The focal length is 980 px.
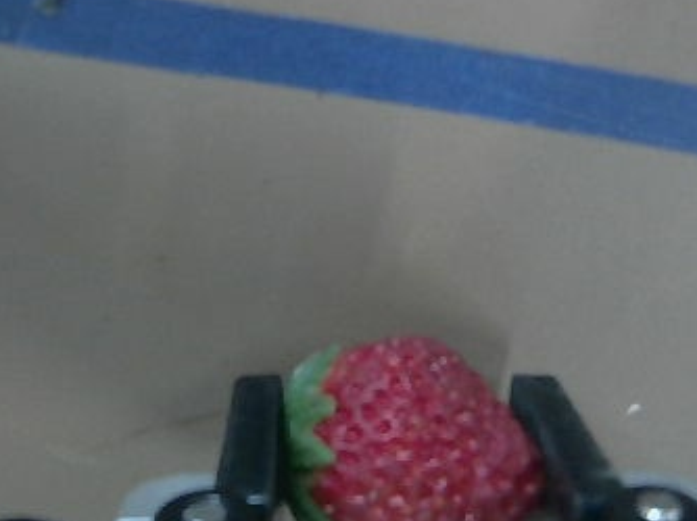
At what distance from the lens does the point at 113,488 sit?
0.164m

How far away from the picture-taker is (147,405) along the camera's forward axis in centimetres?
15.7

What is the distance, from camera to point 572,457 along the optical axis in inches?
5.12

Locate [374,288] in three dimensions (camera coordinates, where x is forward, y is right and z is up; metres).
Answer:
(0.150, 0.004, -0.004)

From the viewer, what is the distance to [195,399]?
15.7 cm

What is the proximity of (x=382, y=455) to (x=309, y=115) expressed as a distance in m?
0.048

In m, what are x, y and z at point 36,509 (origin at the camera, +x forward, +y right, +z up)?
(0.165, -0.052, -0.042)

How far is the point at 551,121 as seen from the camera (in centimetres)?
14.0

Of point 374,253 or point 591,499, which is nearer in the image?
point 591,499

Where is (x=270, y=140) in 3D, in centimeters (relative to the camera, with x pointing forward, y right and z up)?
(13.9, -1.1, 1.7)

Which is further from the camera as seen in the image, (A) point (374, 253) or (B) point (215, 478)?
(A) point (374, 253)

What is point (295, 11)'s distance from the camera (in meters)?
0.132

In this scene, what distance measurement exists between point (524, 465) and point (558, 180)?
0.135 feet

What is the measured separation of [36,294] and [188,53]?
45 millimetres

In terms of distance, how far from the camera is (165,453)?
0.161 meters

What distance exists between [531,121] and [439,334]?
3.7cm

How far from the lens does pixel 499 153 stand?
0.142 meters

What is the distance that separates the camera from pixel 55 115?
0.448ft

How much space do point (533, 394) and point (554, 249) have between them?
0.022 m

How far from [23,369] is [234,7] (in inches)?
2.63

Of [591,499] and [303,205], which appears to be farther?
[303,205]
